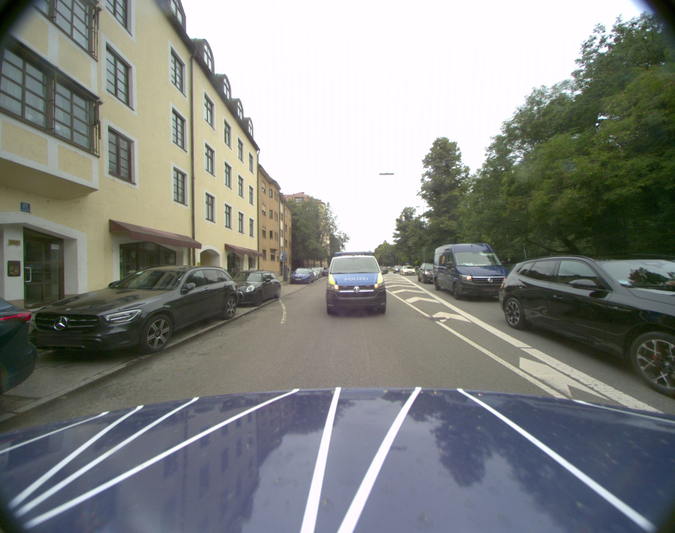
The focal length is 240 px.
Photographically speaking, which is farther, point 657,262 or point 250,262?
point 250,262

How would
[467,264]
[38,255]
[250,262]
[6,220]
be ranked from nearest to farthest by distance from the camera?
[6,220], [38,255], [467,264], [250,262]

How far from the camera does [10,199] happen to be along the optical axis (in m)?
6.29

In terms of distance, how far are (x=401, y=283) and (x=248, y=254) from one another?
546 inches

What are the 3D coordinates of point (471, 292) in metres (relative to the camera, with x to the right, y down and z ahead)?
(5.20, 0.91, 9.32)

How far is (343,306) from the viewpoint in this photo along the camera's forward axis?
7.03m

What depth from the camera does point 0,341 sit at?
2.47m

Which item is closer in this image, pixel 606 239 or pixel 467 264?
pixel 467 264

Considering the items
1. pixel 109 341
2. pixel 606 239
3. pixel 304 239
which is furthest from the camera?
pixel 304 239

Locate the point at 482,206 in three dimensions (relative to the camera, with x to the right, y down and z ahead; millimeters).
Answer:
(12869, -5616, 21197)

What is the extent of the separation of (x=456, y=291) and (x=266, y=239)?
24320 mm

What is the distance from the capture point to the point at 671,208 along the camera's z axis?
31.4 feet

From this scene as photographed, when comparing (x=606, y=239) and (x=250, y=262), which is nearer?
(x=606, y=239)

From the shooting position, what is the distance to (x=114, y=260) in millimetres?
9339

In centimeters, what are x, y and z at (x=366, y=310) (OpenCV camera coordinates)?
(81, 120, 690)

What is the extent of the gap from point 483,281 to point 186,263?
15225mm

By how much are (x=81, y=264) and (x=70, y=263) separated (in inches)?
9.1

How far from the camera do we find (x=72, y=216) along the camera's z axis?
777 cm

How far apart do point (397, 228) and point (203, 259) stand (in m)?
49.4

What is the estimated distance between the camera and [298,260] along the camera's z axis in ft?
182

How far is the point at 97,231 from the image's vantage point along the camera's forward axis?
8.61 meters

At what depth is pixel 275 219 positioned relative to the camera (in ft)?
105

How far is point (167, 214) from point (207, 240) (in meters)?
3.87
